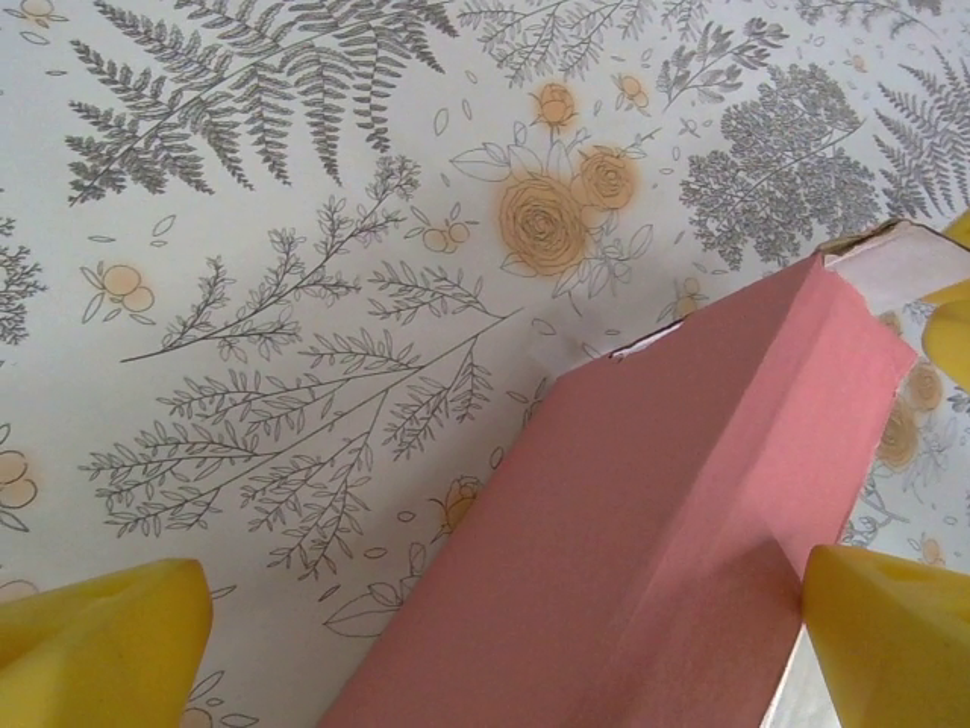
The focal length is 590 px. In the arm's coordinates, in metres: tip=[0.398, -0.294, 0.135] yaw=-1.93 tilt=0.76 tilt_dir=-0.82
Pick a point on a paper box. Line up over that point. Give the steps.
Paper box: pixel (614, 584)
Spot straight below the gripper: (365, 536)
Error right in the picture: about 0.014 m
Error up in the picture: about -0.001 m
Picture right, in the arm's axes = (cos(yaw), sin(yaw)) = (cos(-1.93), sin(-1.93)) = (-0.352, -0.936)
Picture up, in the arm's axes = (-sin(yaw), cos(yaw)) = (0.936, -0.352)
Move = error right * picture right + error up * picture up = 0.014 * (-0.352, -0.936) + (-0.001) * (0.936, -0.352) = (-0.006, -0.013) m
Goal = tip + move = (0.398, -0.294) + (-0.006, -0.013) = (0.392, -0.307) m
Distance to move = sqrt((-0.006)^2 + (-0.013)^2) = 0.014 m
Lined up to begin with (within 0.02 m)? 0.014 < 0.02, so yes
